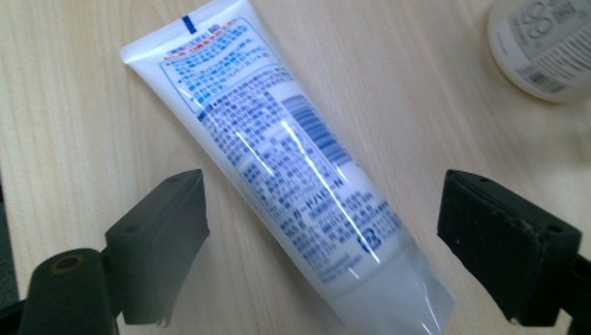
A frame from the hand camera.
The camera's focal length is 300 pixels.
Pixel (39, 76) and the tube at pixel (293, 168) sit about 13 cm from each other.
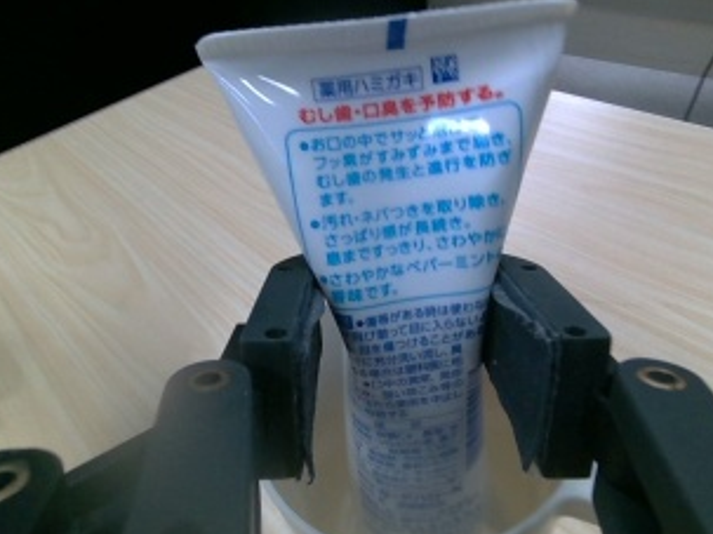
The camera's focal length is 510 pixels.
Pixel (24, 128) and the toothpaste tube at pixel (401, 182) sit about 83 cm from each other.
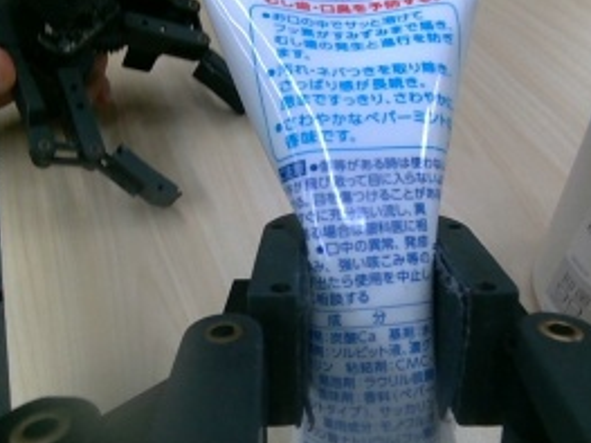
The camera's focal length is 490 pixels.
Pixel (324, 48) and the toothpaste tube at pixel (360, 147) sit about 2 cm from each other.
